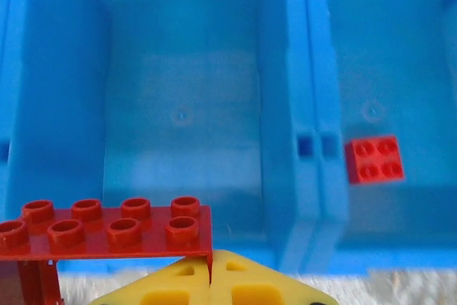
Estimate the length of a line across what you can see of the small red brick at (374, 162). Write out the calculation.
Real size ≈ 3.2 cm
Opposite edges: (371, 137), (377, 182)
Size in pixels = √((377 − 371)² + (182 − 137)²) = 45 px
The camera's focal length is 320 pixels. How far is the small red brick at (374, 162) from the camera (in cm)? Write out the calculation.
Distance from the camera = focal length × real size / size in pixels = 320 × 3.2 / 45 = 22.8 cm
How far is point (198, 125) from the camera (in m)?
0.26
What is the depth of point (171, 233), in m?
0.08
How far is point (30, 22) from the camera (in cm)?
16.8
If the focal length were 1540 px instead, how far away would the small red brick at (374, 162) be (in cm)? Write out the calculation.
Distance from the camera = focal length × real size / size in pixels = 1540 × 3.2 / 45 = 109.5 cm
